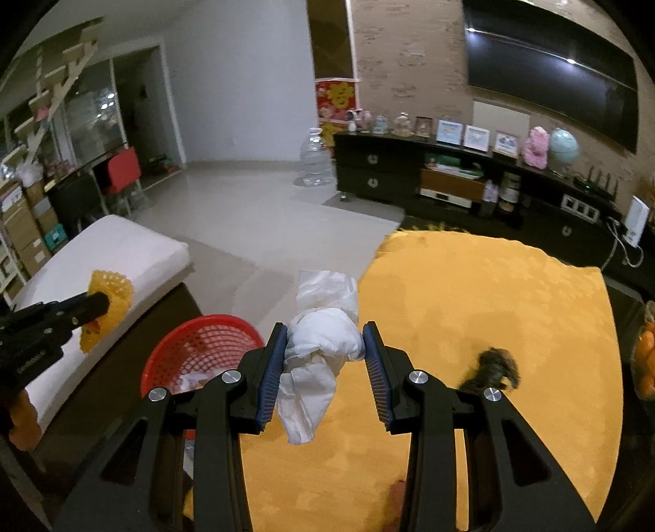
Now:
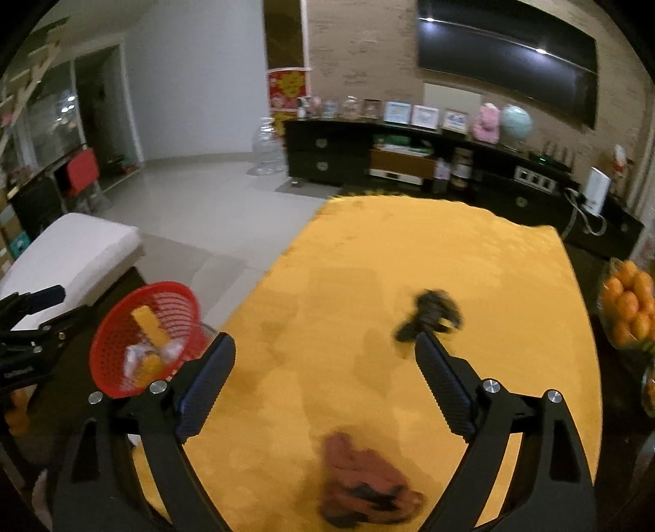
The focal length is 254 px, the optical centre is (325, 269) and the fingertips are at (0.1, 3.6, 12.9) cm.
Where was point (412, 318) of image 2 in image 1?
[475, 374]
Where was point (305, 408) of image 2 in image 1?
[371, 457]
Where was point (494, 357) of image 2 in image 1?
[540, 412]
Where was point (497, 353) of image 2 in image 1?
[542, 409]
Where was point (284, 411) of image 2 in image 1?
[352, 459]
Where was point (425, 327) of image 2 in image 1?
[487, 385]
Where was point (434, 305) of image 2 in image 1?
[498, 366]
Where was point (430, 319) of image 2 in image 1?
[493, 380]
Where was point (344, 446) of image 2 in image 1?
[404, 492]
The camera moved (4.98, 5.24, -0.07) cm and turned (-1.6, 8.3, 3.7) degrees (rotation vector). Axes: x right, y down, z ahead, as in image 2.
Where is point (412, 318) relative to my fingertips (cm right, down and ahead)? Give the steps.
Same point in image 1: (475, 374)
Lens distortion: too large to triangulate
Depth by eye ≈ 27.3 cm
Right of the camera ≈ 9.9 cm
Down from the camera ≈ 5.6 cm
Offset = (right, down, depth) - fingertips = (9.9, 5.6, 27.3) - (0.1, 3.6, 12.9) = (9.8, 2.0, 14.4) cm
Between the fingers? no
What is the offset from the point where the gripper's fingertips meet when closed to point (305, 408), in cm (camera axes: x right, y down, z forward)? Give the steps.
Same point in image 1: (371, 457)
Lens distortion: too large to triangulate
Depth by eye ≈ 22.1 cm
Right of the camera ≈ -2.0 cm
Down from the camera ≈ 13.7 cm
Offset = (right, down, depth) - fingertips = (-2.0, 13.7, 22.1) - (0.1, 3.6, 12.9) = (-2.1, 10.1, 9.2) cm
Between the fingers? no
